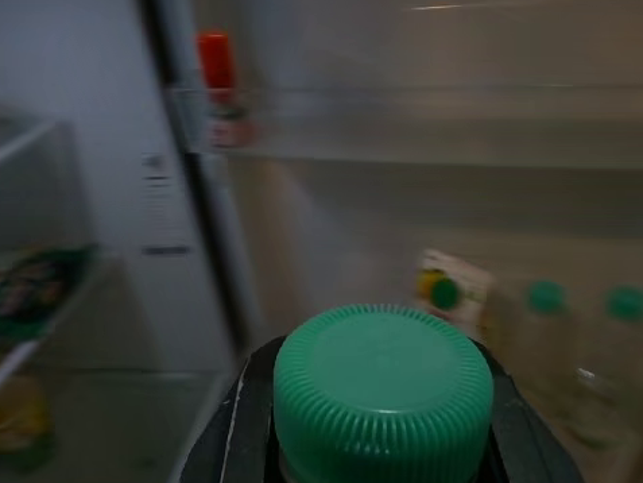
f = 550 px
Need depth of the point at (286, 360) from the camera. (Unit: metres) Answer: Around 0.068 metres.
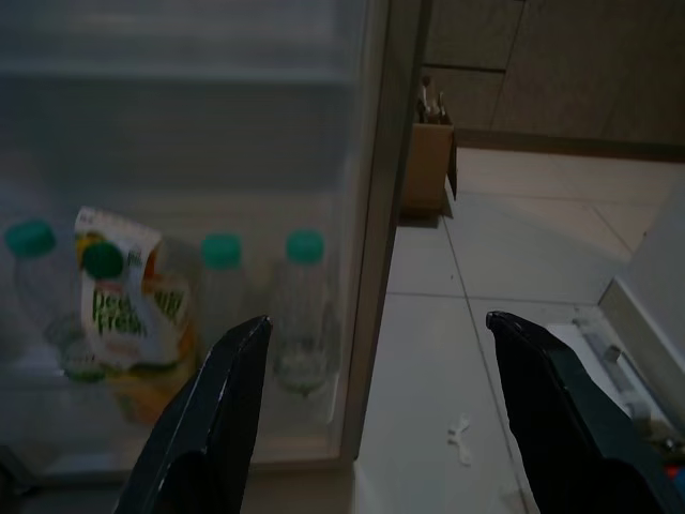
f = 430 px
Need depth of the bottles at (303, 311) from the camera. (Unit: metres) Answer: Around 0.356 metres.
